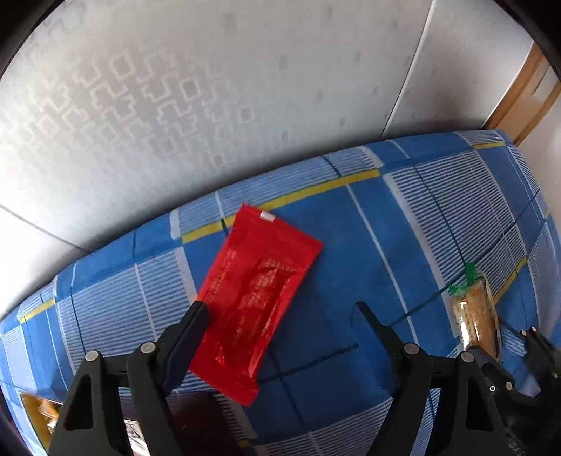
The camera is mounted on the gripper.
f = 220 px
Let me know the depth of point x=317, y=309.
=> 124 mm
How far does point x=356, y=370 lie from the point of view of this shot?
=> 111 mm
What's the distance from my viewpoint to point x=390, y=162?
=> 151 mm
For the log: distance between point x=426, y=116 and point x=317, y=309?
=> 251 mm
Pick the nearer of point x=426, y=116 and point x=191, y=107.
=> Point x=191, y=107
For this image, determine the depth of point x=107, y=342.
=> 121 mm
